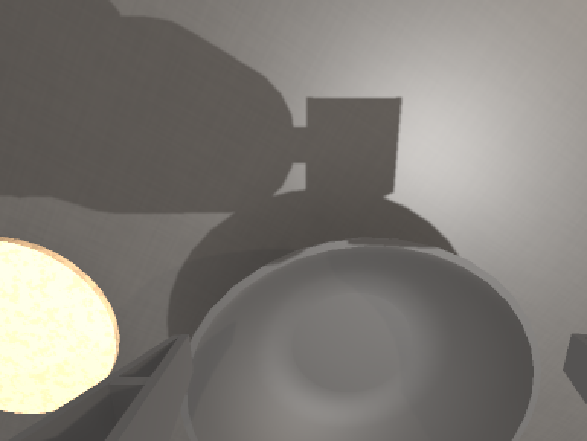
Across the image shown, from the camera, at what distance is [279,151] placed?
16.4 centimetres

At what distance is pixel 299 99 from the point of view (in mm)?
156

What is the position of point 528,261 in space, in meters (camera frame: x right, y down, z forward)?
(0.112, 0.020, 0.179)

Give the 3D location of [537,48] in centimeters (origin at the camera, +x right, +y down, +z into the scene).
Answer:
(9.6, -6.8, 14.6)

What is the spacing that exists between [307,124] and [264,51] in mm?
32

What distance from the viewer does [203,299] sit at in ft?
0.625

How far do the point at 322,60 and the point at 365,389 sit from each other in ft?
0.529

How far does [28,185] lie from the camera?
17.2 centimetres

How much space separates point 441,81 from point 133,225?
144 millimetres

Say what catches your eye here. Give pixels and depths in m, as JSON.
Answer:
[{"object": "coaster", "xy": [17, 325], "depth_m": 0.193}]

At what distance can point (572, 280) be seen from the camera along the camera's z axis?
18.2 cm

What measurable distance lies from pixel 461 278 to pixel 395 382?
77mm

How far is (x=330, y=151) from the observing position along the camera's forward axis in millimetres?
163

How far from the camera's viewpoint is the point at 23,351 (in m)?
0.198

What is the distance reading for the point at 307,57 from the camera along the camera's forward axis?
150 mm
